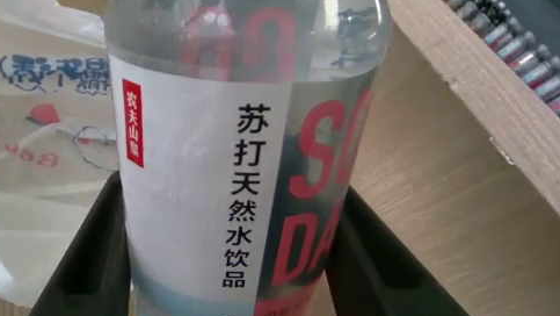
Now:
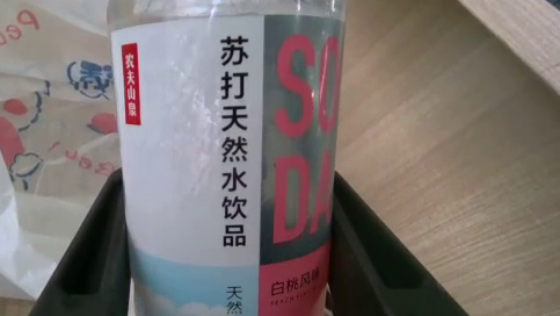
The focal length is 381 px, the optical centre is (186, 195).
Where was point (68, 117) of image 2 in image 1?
[6, 111]
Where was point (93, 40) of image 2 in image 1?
[22, 33]
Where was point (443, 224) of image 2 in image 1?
[371, 185]
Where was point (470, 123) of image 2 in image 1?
[390, 90]
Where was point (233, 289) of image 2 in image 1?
moved
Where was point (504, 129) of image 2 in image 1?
[418, 94]
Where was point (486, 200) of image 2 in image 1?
[405, 160]
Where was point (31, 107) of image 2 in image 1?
out of view
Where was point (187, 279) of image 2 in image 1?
moved
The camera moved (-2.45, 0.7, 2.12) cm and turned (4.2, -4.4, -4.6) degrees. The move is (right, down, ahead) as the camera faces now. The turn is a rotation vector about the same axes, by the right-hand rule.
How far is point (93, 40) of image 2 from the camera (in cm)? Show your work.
Match in image 1: (22, 33)
Lens distortion: small
Corrected for the turn = (22, 33) rotated by (-4.2, 4.4, 4.6) degrees = (71, 58)
Disparity in x = 71 − 93 = -22 px
Pixels from centre = 71 − 186 = -115 px
Depth = (focal length × move right − pixels from centre × move ahead) / disparity = (381 × (-2.45) − (-115) × 2.12) / (-22) = (-933.45 − (-243.8)) / (-22) = -689.65 / (-22) = 31.3 cm
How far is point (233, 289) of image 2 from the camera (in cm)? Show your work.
Match in image 1: it moved, so can't triangulate
Estimated depth ≈ 8.3 cm
